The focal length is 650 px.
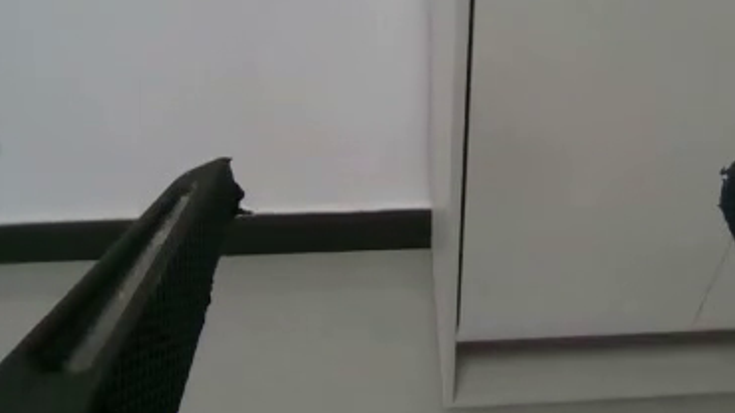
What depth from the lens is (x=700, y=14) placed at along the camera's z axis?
0.36m

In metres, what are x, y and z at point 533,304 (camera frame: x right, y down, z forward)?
(0.134, 0.079, 0.518)

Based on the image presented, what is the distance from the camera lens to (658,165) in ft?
1.40

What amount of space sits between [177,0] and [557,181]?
15.06 inches

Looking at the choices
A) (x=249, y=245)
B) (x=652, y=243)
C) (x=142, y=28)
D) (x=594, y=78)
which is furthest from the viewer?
(x=249, y=245)

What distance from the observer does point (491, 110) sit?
15.61 inches

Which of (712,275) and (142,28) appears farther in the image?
(142,28)

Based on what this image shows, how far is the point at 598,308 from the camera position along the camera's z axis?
1.719 feet

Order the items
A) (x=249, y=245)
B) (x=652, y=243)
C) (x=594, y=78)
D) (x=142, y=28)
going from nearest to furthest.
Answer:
1. (x=594, y=78)
2. (x=652, y=243)
3. (x=142, y=28)
4. (x=249, y=245)

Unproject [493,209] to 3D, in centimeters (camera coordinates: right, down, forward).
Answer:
(8.8, 0.2, 44.9)

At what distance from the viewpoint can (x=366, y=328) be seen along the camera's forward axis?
70.4cm

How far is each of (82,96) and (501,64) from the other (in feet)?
1.50

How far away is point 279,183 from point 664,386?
45.2 centimetres

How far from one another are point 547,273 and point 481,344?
0.587 feet

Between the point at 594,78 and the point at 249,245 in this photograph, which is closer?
the point at 594,78

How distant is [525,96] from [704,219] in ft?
0.60

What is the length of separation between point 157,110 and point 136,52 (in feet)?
0.21

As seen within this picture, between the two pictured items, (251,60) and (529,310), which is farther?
(251,60)

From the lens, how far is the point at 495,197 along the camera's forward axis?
44.1 centimetres

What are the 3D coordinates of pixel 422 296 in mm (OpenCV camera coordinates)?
(62, 101, 730)

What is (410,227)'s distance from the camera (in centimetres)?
75.9

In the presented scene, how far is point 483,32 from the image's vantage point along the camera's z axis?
363mm

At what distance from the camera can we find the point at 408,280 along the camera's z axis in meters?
0.74
